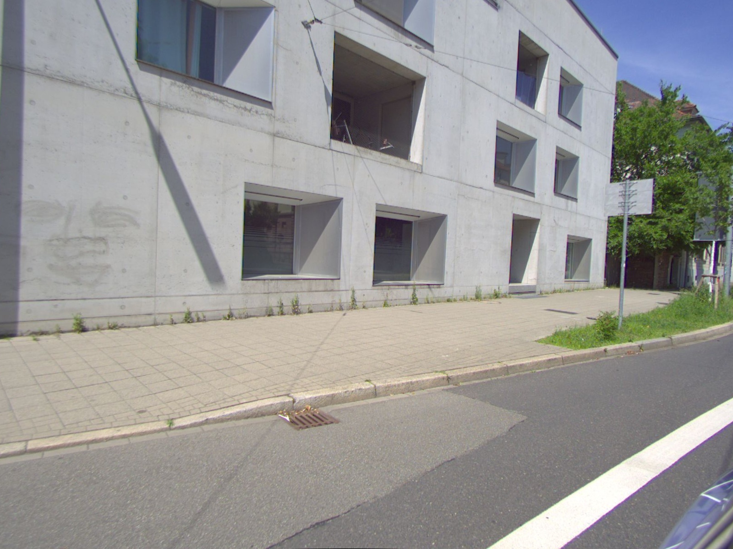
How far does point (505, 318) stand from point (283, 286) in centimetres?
539

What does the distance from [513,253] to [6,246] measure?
58.3ft

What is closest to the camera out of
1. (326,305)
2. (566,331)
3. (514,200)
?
(566,331)

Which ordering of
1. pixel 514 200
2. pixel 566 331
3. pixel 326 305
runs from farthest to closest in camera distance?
pixel 514 200 → pixel 326 305 → pixel 566 331

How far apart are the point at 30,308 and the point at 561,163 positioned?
21.1 m

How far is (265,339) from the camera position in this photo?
289 inches

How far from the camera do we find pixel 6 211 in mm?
6408

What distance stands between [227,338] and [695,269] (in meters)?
37.7

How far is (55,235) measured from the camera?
6.85m

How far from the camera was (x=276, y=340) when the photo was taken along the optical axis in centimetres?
731

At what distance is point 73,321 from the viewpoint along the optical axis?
23.2 ft

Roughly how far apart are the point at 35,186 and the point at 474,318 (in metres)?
9.01

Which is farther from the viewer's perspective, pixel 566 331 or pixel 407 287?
pixel 407 287

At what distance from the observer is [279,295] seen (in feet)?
32.5

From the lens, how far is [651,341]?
9319 millimetres

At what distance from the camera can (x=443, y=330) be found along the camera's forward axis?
911 centimetres

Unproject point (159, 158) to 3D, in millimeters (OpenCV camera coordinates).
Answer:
(-3659, -1972, 7895)

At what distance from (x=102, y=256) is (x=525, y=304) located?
1198 cm

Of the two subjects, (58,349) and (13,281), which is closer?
(58,349)

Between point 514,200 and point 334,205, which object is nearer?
point 334,205

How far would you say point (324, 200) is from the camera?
431 inches

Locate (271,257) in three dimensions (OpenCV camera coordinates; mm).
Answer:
(-2179, -372, 10361)

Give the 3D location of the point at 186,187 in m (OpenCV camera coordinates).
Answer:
(-3.34, -1.54, 8.28)
